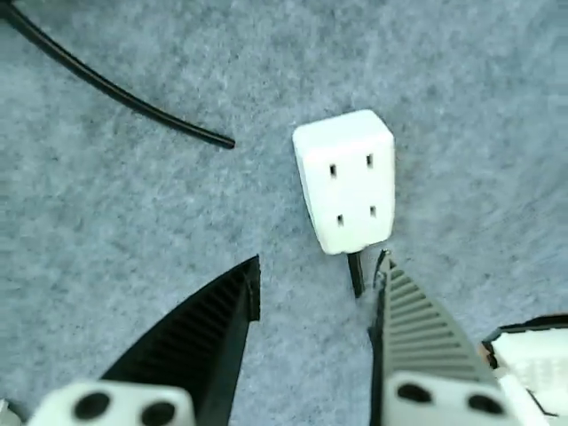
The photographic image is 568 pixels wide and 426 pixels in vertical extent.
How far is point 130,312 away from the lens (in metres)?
0.180

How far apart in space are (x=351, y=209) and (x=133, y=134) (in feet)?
0.255

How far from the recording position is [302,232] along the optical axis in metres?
0.167

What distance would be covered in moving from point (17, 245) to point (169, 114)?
0.081 meters

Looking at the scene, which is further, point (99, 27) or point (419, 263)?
point (419, 263)

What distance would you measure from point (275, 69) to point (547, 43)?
0.092 metres

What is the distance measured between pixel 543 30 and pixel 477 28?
0.024 m

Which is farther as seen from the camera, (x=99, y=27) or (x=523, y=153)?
(x=523, y=153)

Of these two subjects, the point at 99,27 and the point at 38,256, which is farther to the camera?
the point at 38,256

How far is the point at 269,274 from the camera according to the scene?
0.178 metres

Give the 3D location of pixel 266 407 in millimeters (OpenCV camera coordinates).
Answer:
(-11, 113, 234)

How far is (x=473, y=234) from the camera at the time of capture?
17.8 centimetres

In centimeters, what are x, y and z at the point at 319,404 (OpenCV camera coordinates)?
(2.0, 11.2, 23.8)

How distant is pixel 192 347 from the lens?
93 millimetres

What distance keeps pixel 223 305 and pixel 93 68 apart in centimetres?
8.1

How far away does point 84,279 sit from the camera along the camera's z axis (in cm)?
16.6

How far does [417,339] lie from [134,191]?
0.108 metres

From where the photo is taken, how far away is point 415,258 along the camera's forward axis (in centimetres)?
18.2

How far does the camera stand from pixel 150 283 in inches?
6.76

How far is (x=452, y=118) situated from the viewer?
145 millimetres

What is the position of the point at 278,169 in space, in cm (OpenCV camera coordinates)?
(-0.3, -1.7, 14.9)
